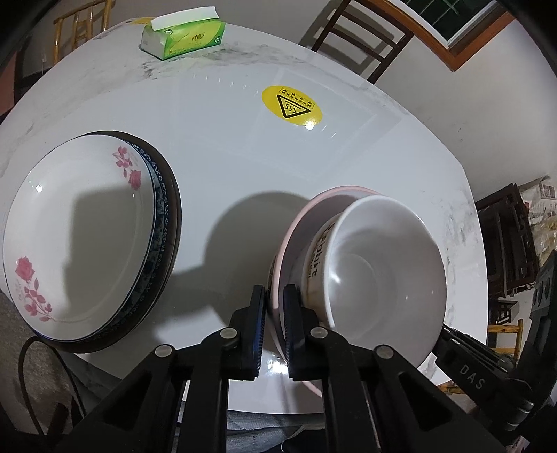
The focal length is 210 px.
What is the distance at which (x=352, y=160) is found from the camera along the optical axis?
0.920ft

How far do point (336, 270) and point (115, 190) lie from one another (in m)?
0.200

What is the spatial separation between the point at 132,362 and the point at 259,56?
0.494 meters

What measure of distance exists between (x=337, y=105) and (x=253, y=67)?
166mm

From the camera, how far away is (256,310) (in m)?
0.092

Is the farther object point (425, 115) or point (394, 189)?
point (425, 115)

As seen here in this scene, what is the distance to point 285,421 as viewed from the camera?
0.162 meters

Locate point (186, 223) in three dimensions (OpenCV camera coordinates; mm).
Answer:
(-80, -12, 175)

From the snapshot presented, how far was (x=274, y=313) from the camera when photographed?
0.367ft

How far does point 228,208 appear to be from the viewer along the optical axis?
19.3 cm

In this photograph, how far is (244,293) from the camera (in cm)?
17.5

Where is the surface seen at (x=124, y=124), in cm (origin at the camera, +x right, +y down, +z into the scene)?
(-18.0, -13.2, 17.8)

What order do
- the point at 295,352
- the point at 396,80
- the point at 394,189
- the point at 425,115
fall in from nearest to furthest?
the point at 295,352 < the point at 394,189 < the point at 396,80 < the point at 425,115

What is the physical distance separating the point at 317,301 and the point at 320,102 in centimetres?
33.5

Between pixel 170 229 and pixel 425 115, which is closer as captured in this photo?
pixel 170 229

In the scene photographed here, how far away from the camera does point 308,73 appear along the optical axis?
1.106ft

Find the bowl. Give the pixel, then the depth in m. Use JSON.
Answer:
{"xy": [379, 264], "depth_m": 0.162}

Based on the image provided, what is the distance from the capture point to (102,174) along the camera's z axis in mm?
139
